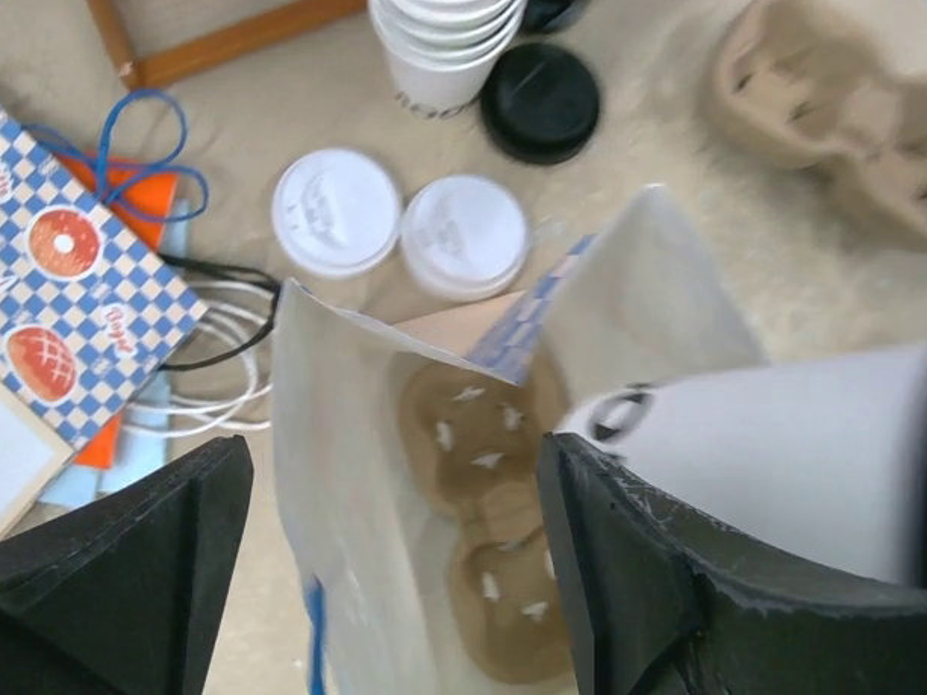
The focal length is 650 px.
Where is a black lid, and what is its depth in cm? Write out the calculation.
Location: (539, 97)
Edge pixels: (515, 156), (567, 52)
Span in the image = √((567 - 515)² + (156 - 52)²) = 116 px
Actual span ≈ 8.2 cm
Distance = focal length × actual span / span in the image = 650 × 8.2 / 116 = 45.9 cm
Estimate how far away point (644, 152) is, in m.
0.489
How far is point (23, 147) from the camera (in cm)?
42.6
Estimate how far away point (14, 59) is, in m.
0.464
